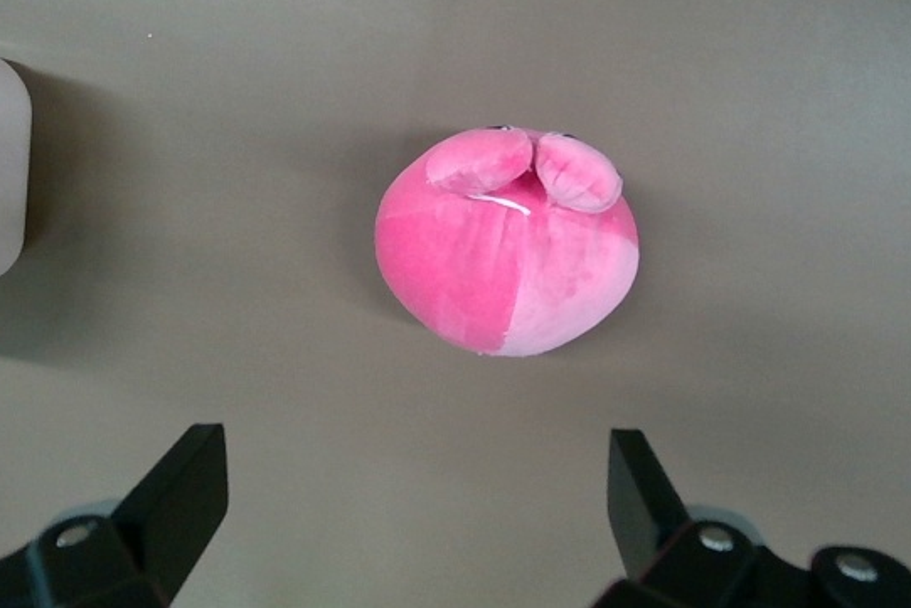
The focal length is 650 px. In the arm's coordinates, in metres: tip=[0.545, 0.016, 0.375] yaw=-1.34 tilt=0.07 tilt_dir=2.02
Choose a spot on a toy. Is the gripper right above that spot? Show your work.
Toy: at (507, 245)
Spot straight below the gripper: (472, 252)
Gap right in the image: about 0.022 m
Gap up in the image: about 0.005 m
Image right, in the arm's axes = (cos(yaw), sin(yaw)) = (cos(-1.34), sin(-1.34)) = (0.229, -0.973)
Image up, in the arm's axes = (-sin(yaw), cos(yaw)) = (0.973, 0.229)
Move = gap right * image right + gap up * image up = 0.022 * (0.229, -0.973) + 0.005 * (0.973, 0.229) = (0.010, -0.020) m
Goal = tip + move = (0.545, 0.016) + (0.010, -0.020) = (0.555, -0.004) m
Length of the move = sqrt(0.010^2 + (-0.020)^2) = 0.022 m
Lined up (within 0.02 m)? 0.022 >= 0.02, so no
